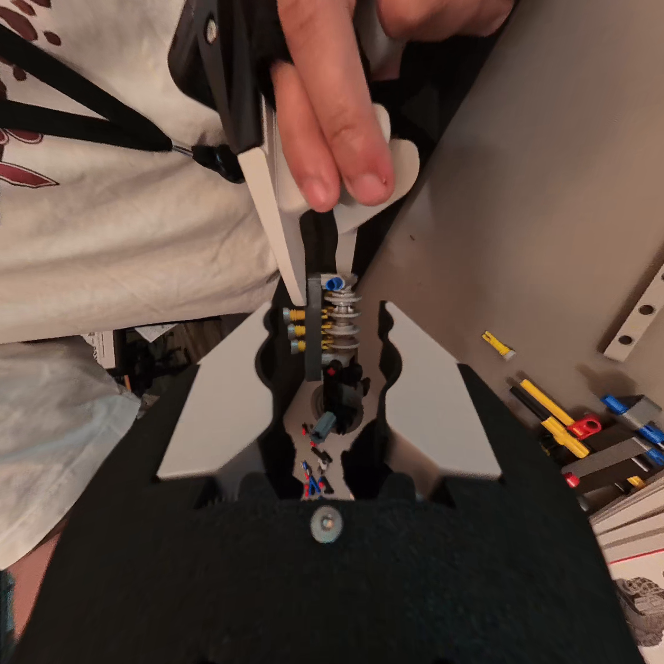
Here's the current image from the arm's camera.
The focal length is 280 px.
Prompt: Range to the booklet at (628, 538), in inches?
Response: Approx. 5.7 inches

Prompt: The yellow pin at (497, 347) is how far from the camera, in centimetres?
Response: Approx. 18.3 centimetres

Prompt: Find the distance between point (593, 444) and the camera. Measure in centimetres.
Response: Approx. 15.1 centimetres

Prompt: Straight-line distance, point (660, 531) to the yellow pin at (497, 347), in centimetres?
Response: Approx. 11.1 centimetres

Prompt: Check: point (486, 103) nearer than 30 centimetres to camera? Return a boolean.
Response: True

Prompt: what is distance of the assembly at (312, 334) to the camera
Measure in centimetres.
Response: Approx. 13.5 centimetres

